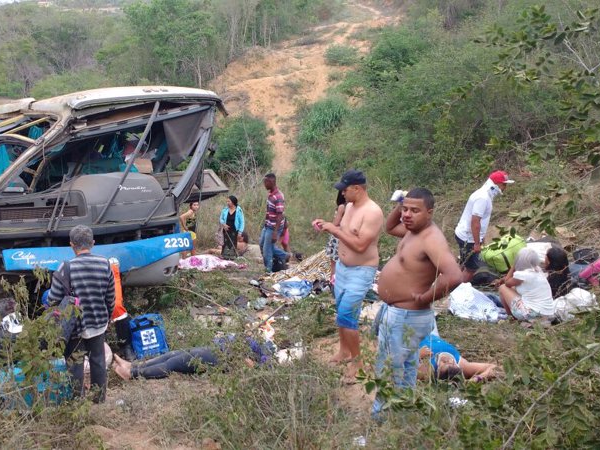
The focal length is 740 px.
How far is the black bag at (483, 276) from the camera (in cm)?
829.7
